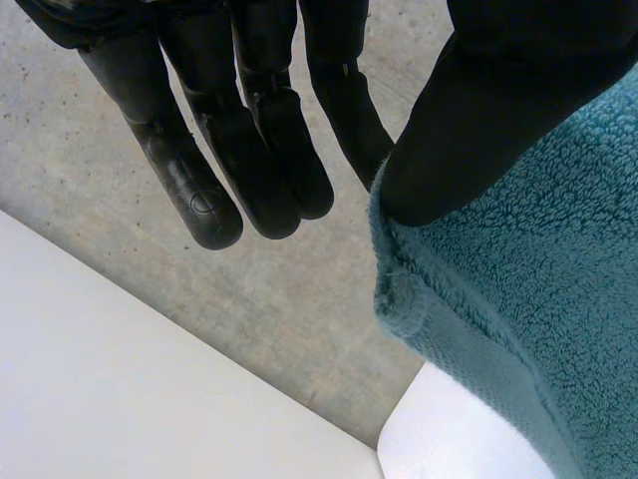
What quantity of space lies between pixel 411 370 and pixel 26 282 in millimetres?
618

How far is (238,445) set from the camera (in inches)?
18.90

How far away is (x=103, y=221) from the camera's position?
0.68 metres

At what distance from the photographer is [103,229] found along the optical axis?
680mm

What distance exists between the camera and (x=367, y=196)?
0.69 metres

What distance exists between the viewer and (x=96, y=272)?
0.67m

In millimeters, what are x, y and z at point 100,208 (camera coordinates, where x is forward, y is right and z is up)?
(679, -384, 61)

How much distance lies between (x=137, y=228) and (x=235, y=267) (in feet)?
0.61

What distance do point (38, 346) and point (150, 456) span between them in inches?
7.25

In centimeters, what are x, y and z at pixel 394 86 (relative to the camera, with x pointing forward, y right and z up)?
(69.2, 13.2, 27.8)

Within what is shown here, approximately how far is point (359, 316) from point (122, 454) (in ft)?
1.40

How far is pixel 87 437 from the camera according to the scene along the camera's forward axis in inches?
14.37

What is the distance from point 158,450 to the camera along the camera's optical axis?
400 mm

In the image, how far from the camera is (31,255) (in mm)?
602
